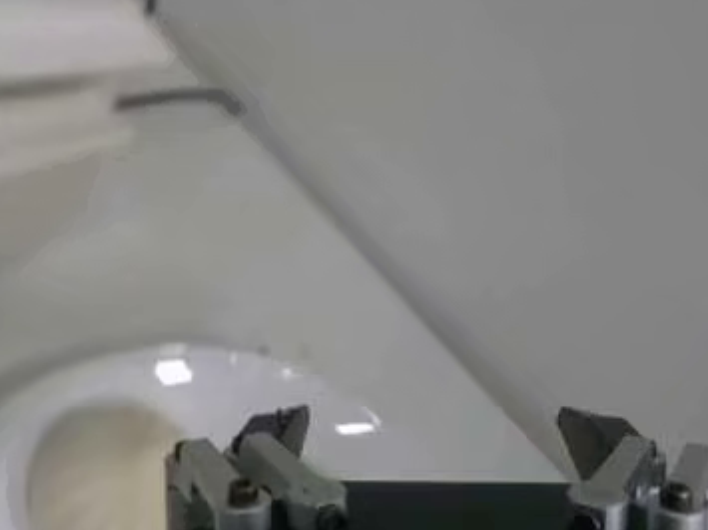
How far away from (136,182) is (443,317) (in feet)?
0.857

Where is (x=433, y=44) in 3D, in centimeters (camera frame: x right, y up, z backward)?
(6.6, 17.9, -52.8)

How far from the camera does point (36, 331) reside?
1.171ft

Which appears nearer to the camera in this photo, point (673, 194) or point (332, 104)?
point (673, 194)

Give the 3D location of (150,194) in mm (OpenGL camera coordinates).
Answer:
(-135, 47, -449)

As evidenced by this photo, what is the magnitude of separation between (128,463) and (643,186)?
375mm

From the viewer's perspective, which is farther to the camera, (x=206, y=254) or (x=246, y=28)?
(x=246, y=28)

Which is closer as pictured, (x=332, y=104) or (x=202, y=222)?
(x=202, y=222)

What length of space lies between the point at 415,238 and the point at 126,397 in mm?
290

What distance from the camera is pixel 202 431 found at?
0.371 meters

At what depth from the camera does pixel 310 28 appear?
1.930 ft

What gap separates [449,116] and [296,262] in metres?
0.179

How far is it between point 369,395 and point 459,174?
20.6 cm

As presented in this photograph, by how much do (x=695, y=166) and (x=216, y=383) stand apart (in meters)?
0.342

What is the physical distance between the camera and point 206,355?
1.309 ft

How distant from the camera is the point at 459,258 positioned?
56.4 cm

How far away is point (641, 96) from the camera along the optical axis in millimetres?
436

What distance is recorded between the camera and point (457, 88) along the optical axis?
525mm

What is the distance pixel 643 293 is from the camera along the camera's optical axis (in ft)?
1.558

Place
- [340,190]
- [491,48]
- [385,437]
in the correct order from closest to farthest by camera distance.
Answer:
[385,437], [491,48], [340,190]

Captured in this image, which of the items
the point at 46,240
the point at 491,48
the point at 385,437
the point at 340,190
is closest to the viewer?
the point at 46,240

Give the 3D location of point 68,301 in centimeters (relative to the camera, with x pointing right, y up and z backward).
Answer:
(-15.8, -2.0, -37.6)

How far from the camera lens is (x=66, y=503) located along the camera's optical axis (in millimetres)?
315
